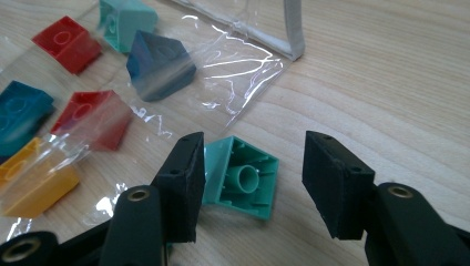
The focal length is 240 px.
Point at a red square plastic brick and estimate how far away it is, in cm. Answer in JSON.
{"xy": [64, 40], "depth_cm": 18.6}
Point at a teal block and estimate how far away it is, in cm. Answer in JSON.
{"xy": [128, 17], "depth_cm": 17.1}
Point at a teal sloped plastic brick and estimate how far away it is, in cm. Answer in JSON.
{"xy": [241, 166], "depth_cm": 11.3}
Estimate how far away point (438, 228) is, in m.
0.053
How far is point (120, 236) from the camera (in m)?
0.052
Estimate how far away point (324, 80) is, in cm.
15.1
